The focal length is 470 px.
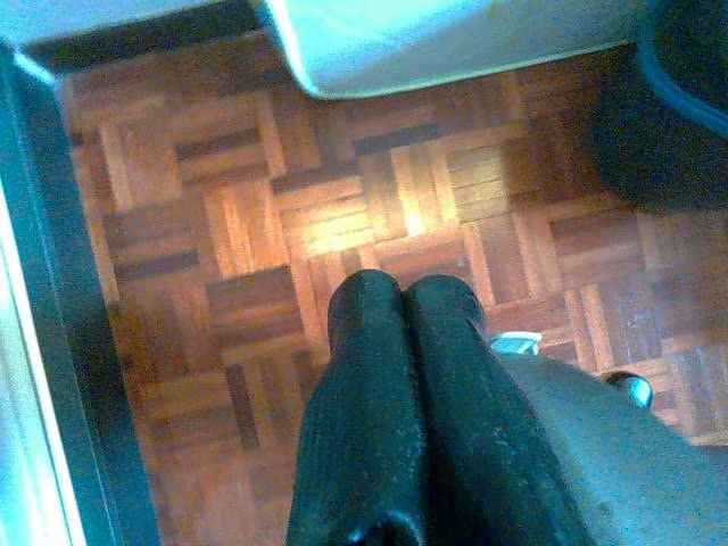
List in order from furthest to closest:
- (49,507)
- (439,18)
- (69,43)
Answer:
(69,43)
(49,507)
(439,18)

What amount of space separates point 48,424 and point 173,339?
17.2cm

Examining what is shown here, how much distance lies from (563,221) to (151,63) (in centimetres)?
61.1

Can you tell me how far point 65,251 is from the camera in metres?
0.588

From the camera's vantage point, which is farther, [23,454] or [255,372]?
[255,372]

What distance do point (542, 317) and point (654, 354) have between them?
0.167m

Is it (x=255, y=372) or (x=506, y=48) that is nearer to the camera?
(x=506, y=48)

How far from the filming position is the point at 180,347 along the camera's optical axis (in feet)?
2.086

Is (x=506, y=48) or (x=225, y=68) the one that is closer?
(x=506, y=48)

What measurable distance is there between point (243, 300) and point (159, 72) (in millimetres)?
338

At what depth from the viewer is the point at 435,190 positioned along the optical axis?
0.632m

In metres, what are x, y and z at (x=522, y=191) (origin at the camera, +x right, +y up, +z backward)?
(0.213, 0.112, -0.633)

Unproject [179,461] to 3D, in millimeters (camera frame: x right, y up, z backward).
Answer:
(-264, -262, -636)

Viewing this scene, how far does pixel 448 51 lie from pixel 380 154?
0.161 m

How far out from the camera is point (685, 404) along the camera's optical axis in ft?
2.094

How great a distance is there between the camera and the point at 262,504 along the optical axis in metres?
0.634

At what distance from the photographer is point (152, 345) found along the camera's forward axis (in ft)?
2.086

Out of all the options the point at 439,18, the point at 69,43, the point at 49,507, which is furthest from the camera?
the point at 69,43

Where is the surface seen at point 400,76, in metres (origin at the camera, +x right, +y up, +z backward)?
(0.041, 0.245, -0.570)

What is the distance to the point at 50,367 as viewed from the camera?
0.526 m

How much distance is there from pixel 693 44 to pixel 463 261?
0.337 metres

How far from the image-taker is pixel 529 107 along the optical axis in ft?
2.062

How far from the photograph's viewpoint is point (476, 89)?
627mm
